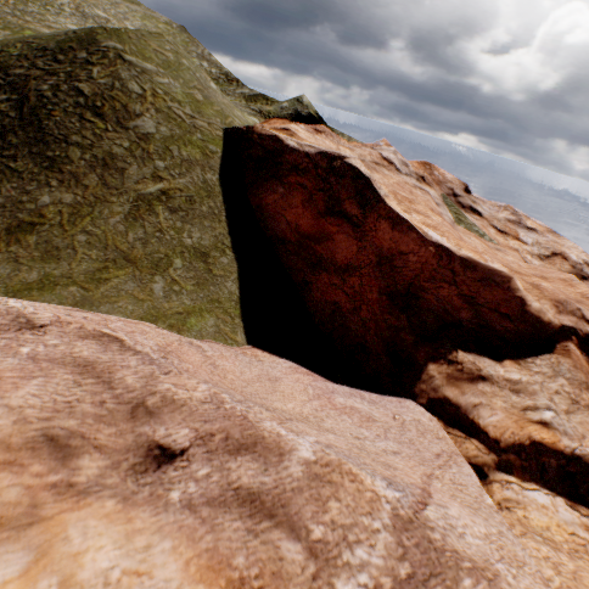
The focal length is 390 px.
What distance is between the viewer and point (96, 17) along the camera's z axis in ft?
153

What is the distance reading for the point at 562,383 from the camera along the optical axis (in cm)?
2151

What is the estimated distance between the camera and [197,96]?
26862mm

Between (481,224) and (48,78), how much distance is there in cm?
3497

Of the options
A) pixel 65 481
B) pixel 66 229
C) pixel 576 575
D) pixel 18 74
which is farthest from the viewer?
pixel 18 74

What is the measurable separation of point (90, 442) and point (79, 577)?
10.8 ft

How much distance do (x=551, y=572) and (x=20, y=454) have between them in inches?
666

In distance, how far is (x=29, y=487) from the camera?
10857 millimetres

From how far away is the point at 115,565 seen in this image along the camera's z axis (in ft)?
32.5

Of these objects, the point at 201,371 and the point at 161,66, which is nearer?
the point at 201,371

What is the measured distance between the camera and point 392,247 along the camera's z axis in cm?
2198

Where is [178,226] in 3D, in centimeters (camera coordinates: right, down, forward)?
(-637, -384, 2192)

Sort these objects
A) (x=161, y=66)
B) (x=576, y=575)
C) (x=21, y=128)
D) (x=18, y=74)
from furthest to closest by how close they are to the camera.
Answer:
(x=161, y=66), (x=18, y=74), (x=21, y=128), (x=576, y=575)

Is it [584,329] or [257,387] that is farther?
[584,329]

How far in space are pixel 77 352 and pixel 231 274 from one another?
9.63 metres

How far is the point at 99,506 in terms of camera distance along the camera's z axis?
10.9 m

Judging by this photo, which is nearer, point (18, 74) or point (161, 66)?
point (18, 74)

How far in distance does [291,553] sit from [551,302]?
22.7m

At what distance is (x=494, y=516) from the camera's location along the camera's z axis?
13.9 metres

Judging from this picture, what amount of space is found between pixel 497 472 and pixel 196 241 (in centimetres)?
1898

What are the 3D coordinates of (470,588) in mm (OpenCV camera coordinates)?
(4391, 7234, 9850)

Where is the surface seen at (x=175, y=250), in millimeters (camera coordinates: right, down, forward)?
(-6272, -2466, 21232)

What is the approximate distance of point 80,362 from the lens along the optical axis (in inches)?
546
